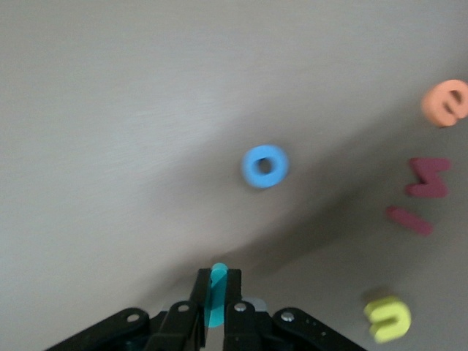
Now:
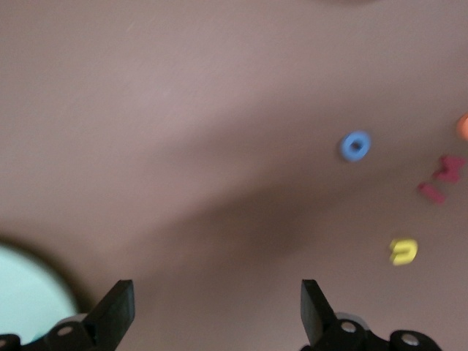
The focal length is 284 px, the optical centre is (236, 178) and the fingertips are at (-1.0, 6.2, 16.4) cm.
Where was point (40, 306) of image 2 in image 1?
out of view
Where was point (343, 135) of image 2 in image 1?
[241, 155]
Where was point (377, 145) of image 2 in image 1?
[299, 159]
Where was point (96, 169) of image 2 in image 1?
out of view
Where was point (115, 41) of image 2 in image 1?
out of view
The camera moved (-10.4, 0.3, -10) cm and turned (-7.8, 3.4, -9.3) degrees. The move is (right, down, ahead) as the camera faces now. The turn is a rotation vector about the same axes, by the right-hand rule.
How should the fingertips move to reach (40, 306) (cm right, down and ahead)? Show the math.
In image 1: out of view, so can't triangulate
Depth ≈ 28.5 cm
Right of the camera ≈ -19.9 cm
Down from the camera ≈ 13.0 cm
From the fingertips = (right, down, depth) − fingertips = (-19.9, 13.0, 28.5) − (-1.0, 6.2, 16.4) = (-18.9, 6.8, 12.1) cm
Is that point where the fingertips would close? no
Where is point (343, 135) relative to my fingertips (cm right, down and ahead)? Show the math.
In image 1: (241, 155)
Lens distortion: small
Corrected for the turn = (241, 155) rotated by (7.8, -3.4, 9.3) degrees = (231, 115)
Disparity in x = 231 − 343 = -112 px
Pixels from centre = 231 − 236 = -5 px
Depth = (focal length × move right − pixels from centre × move ahead) / disparity = (284 × (-10.4) − (-5) × (-10)) / (-112) = (-2953.6 − 50) / (-112) = -3003.6 / (-112) = 26.8 cm
Right of the camera = (x − centre x) × depth / focal length = (343 − 236) × 26.8 / 284 = 10.1 cm
Down from the camera = (y − centre y) × depth / focal length = (135 − 178) × 26.8 / 284 = -4.1 cm
From the fingertips = (right, down, depth) − fingertips = (10.1, -4.1, 26.8) − (-1.0, 6.2, 16.4) = (11.1, -10.3, 10.4) cm
Is that point where the fingertips would close? no
